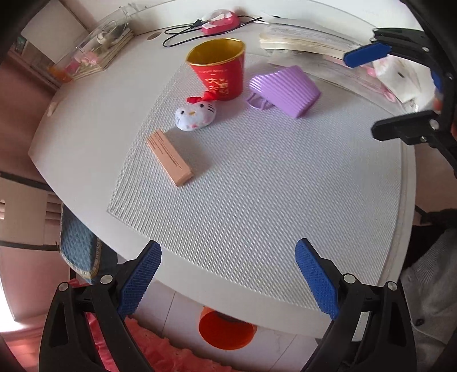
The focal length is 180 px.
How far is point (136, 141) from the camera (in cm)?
24.3
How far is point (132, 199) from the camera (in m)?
0.226
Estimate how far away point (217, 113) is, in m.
0.215
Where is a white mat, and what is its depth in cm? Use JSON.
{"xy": [257, 186], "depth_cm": 19.3}
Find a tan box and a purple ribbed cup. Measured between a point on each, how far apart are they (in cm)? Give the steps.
Tan box: at (170, 157), depth ≈ 20.2 cm
Purple ribbed cup: at (286, 90), depth ≈ 16.2 cm
Offset across the image ≈ 14.9 cm
Depth offset = 20.2 − 16.2 = 4.0 cm
Total distance = √(offset across the image² + depth offset²) = √(14.9² + 4.0²) = 15.4 cm
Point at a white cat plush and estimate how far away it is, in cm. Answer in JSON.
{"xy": [196, 113], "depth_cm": 19.4}
